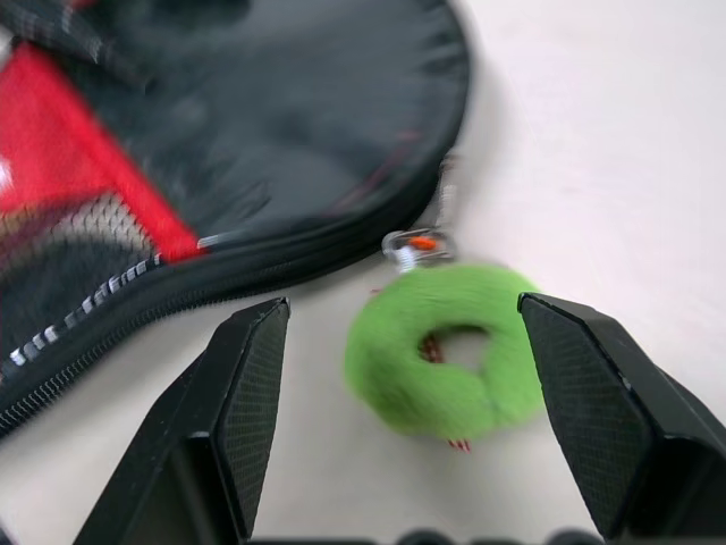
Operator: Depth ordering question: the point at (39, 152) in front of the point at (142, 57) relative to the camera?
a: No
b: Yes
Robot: b: Yes
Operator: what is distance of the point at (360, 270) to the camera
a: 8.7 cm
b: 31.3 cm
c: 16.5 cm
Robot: c: 16.5 cm
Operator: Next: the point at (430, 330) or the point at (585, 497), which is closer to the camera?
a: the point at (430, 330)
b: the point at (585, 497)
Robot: b: the point at (585, 497)
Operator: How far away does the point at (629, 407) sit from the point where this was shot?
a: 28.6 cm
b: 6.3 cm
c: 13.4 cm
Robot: b: 6.3 cm
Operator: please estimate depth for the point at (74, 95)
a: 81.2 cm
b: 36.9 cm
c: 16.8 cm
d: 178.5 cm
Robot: c: 16.8 cm
